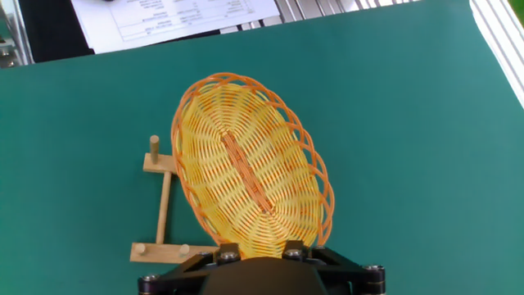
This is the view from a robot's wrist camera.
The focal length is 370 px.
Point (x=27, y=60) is 0.0 centimeters above the table.
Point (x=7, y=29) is 1.9 centimeters above the table.
